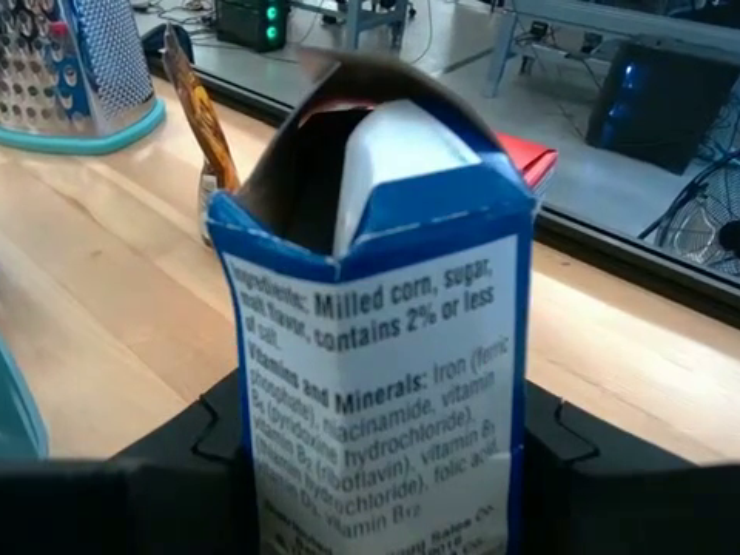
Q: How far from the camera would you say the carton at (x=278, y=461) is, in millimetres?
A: 57 millimetres
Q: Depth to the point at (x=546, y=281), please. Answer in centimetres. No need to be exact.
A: 32 centimetres
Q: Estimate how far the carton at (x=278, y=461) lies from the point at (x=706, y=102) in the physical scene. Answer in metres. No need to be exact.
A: 2.79 metres
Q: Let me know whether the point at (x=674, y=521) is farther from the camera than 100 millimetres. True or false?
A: false
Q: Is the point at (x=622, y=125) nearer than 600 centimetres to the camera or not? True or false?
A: true
